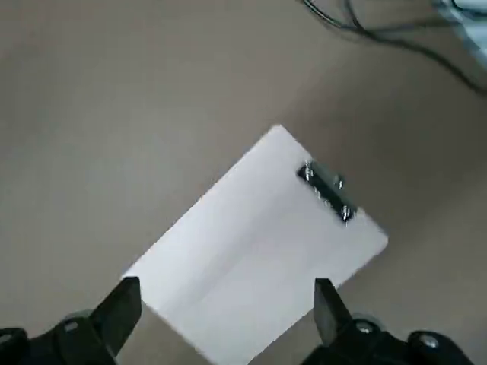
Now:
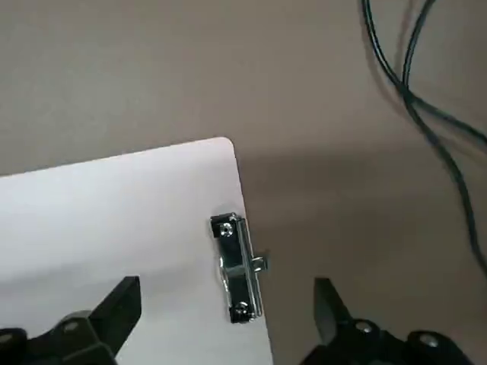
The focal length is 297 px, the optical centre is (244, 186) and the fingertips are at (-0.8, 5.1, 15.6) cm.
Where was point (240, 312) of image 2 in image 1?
[345, 217]
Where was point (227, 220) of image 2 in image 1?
[305, 167]
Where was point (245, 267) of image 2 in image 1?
[333, 190]
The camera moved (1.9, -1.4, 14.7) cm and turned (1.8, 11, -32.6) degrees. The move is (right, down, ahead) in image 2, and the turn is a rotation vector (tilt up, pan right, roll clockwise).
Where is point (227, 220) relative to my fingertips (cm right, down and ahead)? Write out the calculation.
Match in image 1: (305, 167)
Lens distortion: small
With the camera's turn undone = (305, 167) rotated by (-1.8, -11, 32.6) degrees = (248, 196)
Shift in y = 196 - 220 = -24 px
Pixels from centre = 196 - 186 = 10 px
Depth = (focal length · move down - pixels from centre · move ahead) / shift = (297 · (-1.4) - 10 · 14.7) / (-24) = (-415.8 - 147) / (-24) = -562.8 / (-24) = 23.4 cm
Right of the camera = (x - centre x) · depth / focal length = (227 - 244) · 23.4 / 297 = -1.3 cm
Down from the camera = (y - centre y) · depth / focal length = (220 - 186) · 23.4 / 297 = 2.7 cm
Offset = (right, down, depth) - fingertips = (-1.3, 2.7, 23.4) - (-0.8, 5.1, 15.6) = (-0.5, -2.4, 7.8) cm
Between the fingers? no
